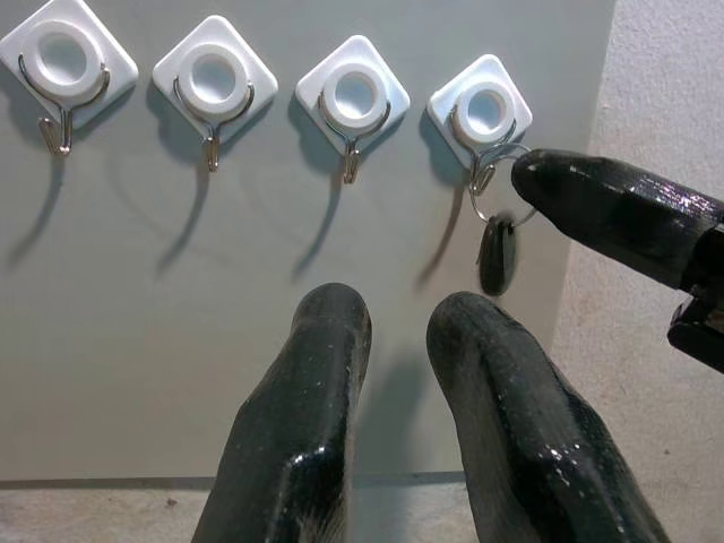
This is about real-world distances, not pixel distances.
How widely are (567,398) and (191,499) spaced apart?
0.797 ft

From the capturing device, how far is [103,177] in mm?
200

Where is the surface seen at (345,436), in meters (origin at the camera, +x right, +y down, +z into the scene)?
(-0.003, 0.022, 0.060)

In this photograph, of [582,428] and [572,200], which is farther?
[572,200]

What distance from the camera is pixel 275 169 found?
8.29 inches

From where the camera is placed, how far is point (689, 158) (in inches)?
9.73

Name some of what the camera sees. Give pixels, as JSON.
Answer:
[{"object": "grey wall panel", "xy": [278, 337]}, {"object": "keys", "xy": [496, 250]}]

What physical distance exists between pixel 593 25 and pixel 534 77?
0.123 ft

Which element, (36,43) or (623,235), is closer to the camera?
(623,235)

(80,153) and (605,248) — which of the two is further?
(80,153)

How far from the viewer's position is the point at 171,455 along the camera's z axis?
23.7cm

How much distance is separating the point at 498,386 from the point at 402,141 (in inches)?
6.61

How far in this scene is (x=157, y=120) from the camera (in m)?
0.198

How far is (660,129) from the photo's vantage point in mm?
240

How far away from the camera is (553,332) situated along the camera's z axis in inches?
10.05

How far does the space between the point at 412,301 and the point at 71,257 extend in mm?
160

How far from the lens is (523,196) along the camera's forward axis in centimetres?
15.9

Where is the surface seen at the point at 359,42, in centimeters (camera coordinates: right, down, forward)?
(-0.4, -10.0, 20.1)
